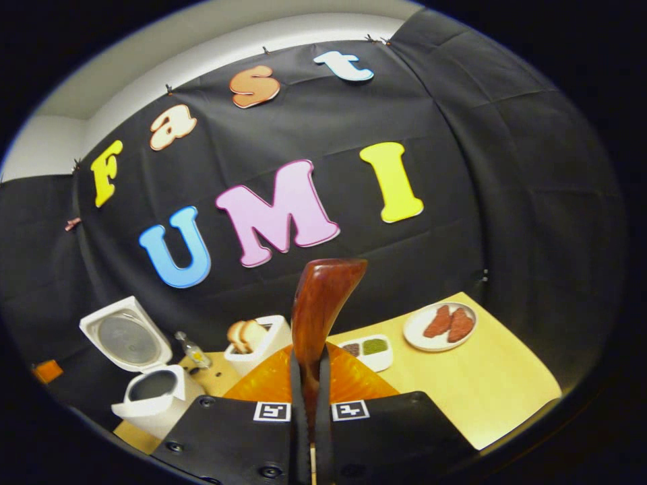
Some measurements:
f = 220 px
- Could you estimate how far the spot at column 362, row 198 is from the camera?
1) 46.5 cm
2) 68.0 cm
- 2)
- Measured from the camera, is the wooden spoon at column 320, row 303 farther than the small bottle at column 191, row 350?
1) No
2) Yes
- 1)
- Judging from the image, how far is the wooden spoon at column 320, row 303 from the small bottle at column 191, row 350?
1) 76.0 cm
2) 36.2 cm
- 1)
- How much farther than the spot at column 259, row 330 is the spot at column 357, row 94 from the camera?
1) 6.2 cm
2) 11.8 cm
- 2)
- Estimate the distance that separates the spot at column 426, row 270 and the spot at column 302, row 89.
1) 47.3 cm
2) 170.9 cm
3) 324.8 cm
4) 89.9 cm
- 4)
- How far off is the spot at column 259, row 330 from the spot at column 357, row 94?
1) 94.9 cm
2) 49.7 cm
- 1)
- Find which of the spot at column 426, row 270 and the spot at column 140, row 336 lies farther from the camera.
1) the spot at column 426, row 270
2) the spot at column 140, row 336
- 1)
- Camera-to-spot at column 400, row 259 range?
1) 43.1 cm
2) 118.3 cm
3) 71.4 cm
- 3)
